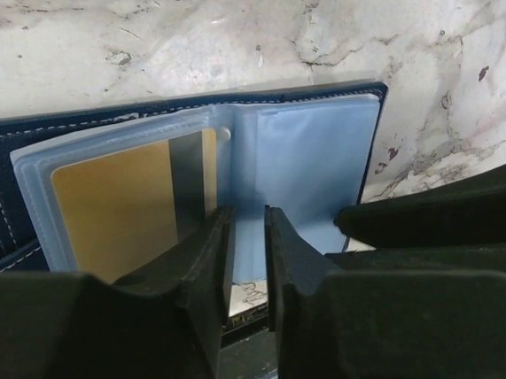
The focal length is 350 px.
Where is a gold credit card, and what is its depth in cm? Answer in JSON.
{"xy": [131, 202], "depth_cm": 11.6}
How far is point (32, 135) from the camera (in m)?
0.098
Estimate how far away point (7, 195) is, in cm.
10.0
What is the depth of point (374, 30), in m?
0.153
